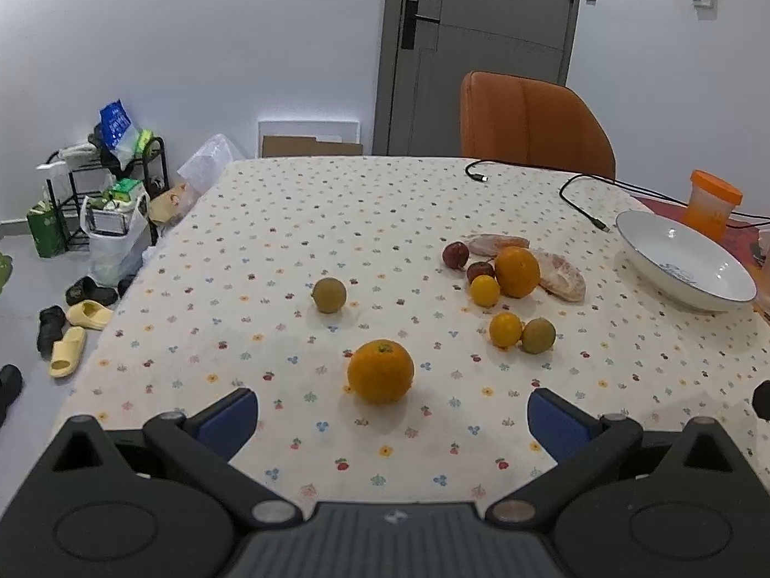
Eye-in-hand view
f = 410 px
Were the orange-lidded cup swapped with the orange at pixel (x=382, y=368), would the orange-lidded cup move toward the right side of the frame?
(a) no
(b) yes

a

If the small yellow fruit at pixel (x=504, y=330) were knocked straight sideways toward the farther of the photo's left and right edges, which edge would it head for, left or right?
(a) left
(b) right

a

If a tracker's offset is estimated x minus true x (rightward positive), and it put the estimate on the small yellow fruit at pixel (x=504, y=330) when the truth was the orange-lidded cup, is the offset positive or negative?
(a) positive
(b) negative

b

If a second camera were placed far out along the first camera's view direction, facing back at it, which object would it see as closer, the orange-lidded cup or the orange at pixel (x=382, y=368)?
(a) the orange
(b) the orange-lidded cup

b

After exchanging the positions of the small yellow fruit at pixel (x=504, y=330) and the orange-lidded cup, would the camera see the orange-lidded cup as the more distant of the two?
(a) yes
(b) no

b

